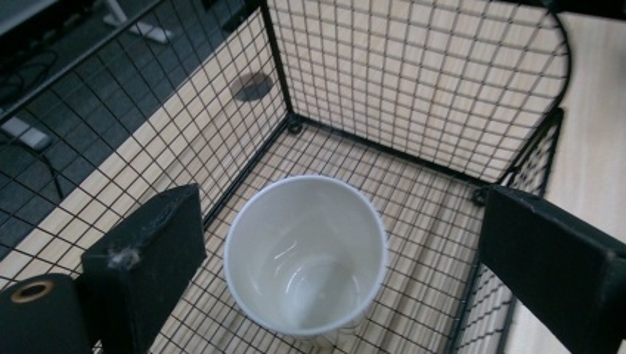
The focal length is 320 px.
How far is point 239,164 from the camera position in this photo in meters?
0.307

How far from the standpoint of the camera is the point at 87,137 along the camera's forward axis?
1.279 m

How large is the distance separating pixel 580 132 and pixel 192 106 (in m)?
0.389

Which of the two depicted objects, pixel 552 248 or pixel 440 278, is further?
pixel 440 278

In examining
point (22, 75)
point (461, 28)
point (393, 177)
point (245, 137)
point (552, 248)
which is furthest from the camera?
point (22, 75)

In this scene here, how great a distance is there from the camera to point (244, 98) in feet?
1.190

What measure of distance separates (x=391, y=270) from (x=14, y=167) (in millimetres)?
1605

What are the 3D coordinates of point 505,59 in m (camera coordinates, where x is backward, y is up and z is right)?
(-0.349, 0.129, 0.211)

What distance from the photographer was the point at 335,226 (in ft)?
0.614

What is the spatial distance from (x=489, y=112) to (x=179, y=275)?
12.78 inches

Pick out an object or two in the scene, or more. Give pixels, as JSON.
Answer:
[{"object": "cup", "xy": [306, 254]}]

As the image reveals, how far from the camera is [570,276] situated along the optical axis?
0.209 ft

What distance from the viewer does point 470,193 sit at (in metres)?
0.264

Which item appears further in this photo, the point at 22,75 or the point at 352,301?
the point at 22,75

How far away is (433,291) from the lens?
8.97 inches

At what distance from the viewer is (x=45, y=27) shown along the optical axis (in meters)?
1.741

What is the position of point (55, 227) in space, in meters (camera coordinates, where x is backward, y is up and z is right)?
(-0.292, -0.047, -0.237)

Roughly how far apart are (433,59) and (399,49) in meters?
0.042
